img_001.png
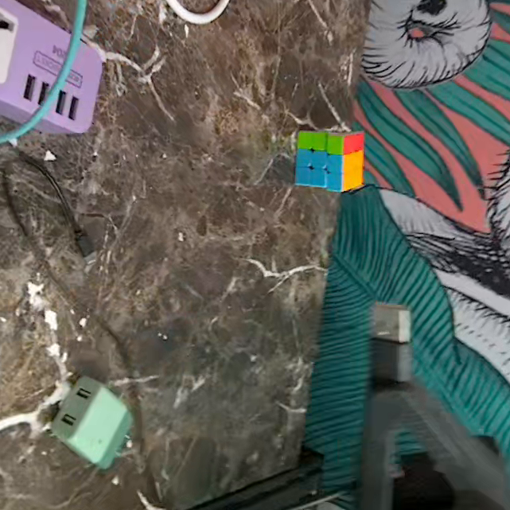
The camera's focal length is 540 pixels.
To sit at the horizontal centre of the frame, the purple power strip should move right.
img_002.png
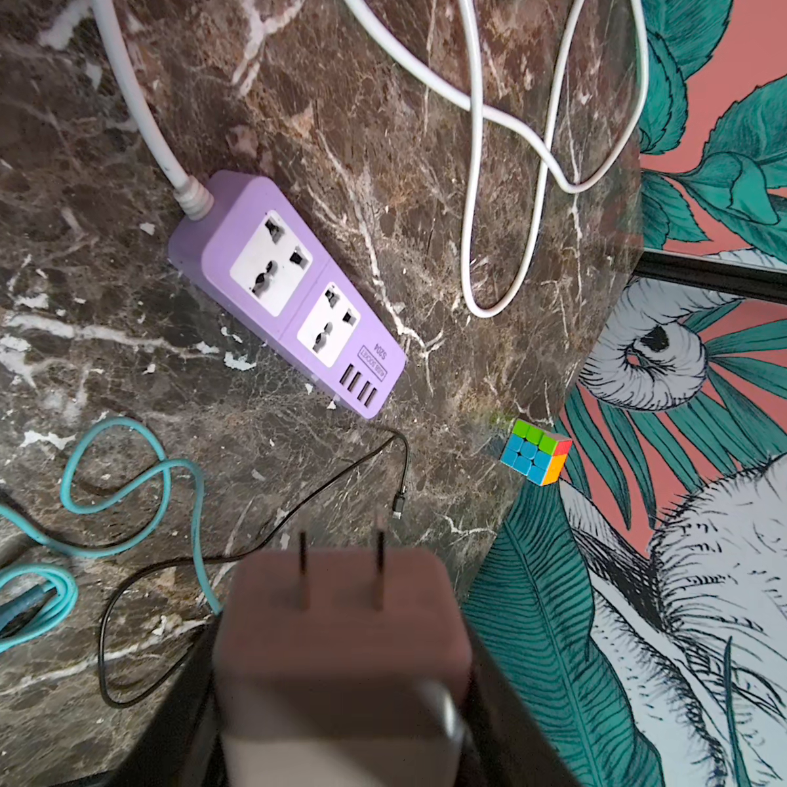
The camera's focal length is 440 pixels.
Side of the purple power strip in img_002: left.
